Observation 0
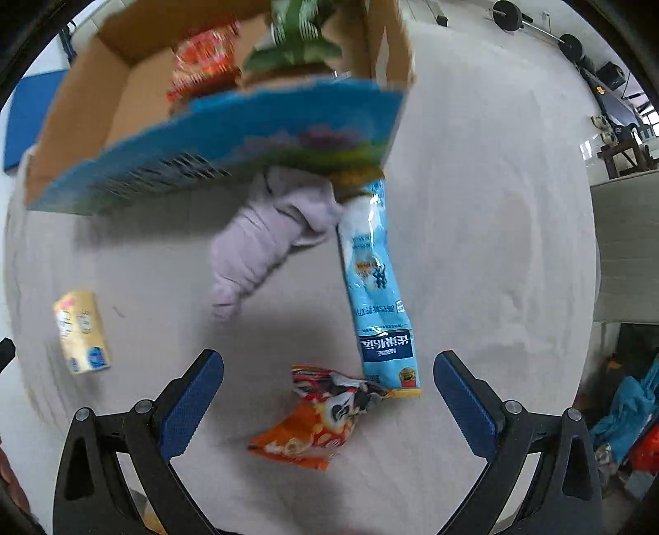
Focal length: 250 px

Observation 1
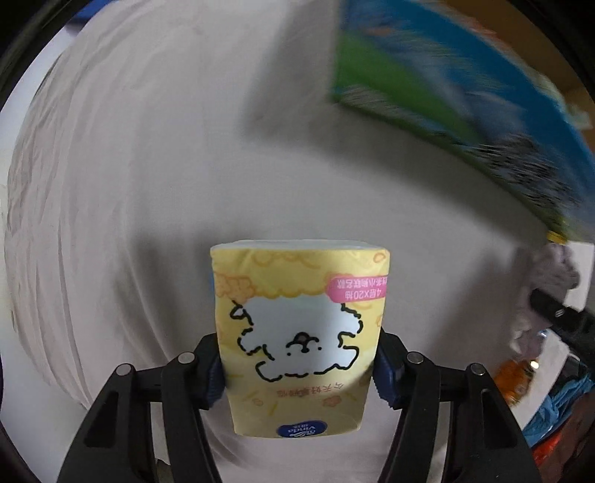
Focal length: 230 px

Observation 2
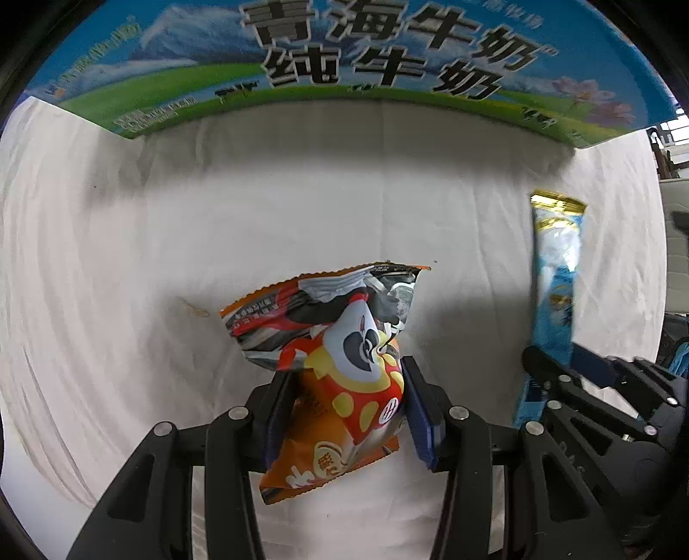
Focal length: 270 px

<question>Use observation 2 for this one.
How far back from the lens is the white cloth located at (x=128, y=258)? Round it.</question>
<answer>11 cm</answer>
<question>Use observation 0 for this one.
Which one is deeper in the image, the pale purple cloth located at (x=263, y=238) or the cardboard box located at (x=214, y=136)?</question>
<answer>the pale purple cloth</answer>
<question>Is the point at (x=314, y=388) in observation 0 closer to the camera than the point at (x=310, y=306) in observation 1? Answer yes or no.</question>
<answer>no</answer>
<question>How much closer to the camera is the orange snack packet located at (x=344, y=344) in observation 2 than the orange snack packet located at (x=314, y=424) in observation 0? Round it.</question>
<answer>6 cm</answer>
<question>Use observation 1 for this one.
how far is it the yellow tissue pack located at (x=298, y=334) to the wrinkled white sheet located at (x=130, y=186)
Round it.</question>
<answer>16 cm</answer>
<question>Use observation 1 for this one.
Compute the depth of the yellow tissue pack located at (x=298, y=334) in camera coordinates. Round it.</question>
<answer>7 cm</answer>
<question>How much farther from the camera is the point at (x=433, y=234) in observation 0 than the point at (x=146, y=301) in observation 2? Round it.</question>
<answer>6 cm</answer>
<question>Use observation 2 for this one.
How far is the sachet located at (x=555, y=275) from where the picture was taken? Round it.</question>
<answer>12 cm</answer>
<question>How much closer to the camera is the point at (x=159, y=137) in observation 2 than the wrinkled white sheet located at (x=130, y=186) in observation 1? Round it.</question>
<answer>3 cm</answer>
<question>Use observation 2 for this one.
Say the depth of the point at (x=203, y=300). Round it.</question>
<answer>12 cm</answer>
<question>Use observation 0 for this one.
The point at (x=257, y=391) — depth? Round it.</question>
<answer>18 cm</answer>
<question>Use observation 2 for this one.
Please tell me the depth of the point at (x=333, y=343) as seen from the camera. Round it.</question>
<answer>8 cm</answer>
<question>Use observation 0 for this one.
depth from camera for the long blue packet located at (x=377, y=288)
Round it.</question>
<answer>16 cm</answer>
